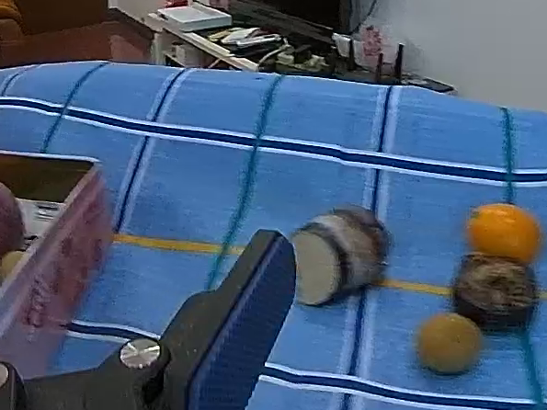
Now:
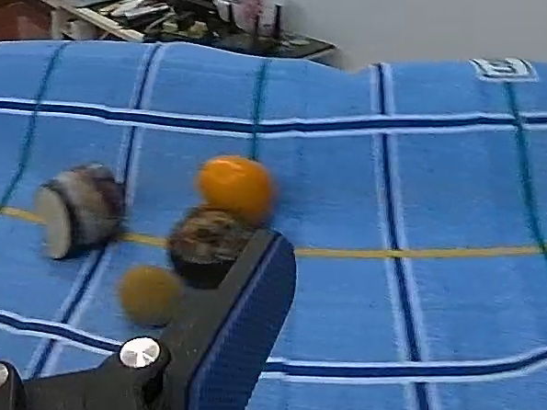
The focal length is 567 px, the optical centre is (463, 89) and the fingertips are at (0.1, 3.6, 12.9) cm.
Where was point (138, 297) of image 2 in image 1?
[443, 347]
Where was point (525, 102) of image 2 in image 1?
out of view
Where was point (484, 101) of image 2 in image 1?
out of view
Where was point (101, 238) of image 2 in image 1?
[362, 284]
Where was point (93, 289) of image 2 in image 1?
[369, 338]
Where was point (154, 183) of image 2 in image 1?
[407, 228]
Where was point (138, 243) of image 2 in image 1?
[402, 289]
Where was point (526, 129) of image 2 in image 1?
out of view
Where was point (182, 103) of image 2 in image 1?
[429, 148]
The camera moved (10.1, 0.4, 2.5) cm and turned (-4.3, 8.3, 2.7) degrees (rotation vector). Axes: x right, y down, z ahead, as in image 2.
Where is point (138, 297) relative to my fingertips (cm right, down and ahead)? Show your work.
In image 1: (443, 347)
Lens distortion: too large to triangulate
Depth by eye ≈ 19.8 cm
Right of the camera ≈ -13.7 cm
Down from the camera ≈ 8.8 cm
Offset = (right, down, depth) - fingertips = (-13.7, 8.8, 19.8) - (0.1, 3.6, 12.9) = (-13.8, 5.2, 6.9) cm
If I closed now, would that point be between the fingertips? no
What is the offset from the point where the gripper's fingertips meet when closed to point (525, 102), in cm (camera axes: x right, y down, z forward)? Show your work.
In image 1: out of view, so can't triangulate
Depth by eye ≈ 34.1 cm
Right of the camera = (x - centre x) * depth / focal length = (525 - 463) * 34.1 / 567 = 3.7 cm
Down from the camera = (y - centre y) * depth / focal length = (102 - 89) * 34.1 / 567 = 0.8 cm
Offset = (right, down, depth) - fingertips = (3.7, 0.8, 34.1) - (0.1, 3.6, 12.9) = (3.6, -2.8, 21.2) cm
If I closed now, would that point be between the fingertips? no
